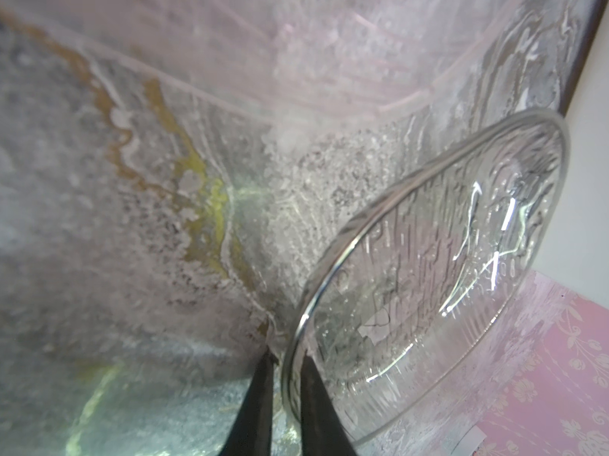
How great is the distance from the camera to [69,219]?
4.6cm

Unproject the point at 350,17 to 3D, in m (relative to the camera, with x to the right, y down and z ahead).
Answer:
(0.011, -0.047, 0.061)

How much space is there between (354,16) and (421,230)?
0.283 feet

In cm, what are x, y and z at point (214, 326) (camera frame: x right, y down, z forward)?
(-2.8, 2.8, 7.7)

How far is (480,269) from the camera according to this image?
180mm

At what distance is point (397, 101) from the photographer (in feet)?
0.266

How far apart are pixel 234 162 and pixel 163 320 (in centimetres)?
4.3

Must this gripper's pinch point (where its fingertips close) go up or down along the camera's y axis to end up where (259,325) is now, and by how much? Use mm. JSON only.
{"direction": "up", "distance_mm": 18}

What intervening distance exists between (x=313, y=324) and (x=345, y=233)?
0.037 meters

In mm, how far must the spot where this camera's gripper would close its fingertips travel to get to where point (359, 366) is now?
64

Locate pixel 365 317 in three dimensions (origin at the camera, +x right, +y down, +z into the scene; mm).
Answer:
(28, 40, 125)

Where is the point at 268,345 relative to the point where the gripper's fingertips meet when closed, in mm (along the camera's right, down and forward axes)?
(-6, -9, 0)

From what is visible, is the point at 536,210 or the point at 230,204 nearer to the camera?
the point at 230,204

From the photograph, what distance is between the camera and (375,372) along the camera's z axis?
0.158 meters

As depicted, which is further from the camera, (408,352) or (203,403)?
(408,352)

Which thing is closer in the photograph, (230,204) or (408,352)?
(230,204)

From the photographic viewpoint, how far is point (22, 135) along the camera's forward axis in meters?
0.038

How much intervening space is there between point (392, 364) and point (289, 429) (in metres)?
0.074

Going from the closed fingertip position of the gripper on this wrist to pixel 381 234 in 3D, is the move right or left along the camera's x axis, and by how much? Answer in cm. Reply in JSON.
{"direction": "right", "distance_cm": 3.8}

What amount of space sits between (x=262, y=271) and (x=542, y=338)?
0.820 metres

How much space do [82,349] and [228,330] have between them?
0.120 ft

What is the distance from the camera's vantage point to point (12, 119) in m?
0.037

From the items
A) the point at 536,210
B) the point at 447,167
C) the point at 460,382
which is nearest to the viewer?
the point at 447,167

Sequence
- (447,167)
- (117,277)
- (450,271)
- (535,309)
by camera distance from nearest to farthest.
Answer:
(117,277) < (447,167) < (450,271) < (535,309)

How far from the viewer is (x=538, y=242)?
19.4cm

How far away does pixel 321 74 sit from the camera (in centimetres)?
6.3

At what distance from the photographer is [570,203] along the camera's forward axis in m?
0.162
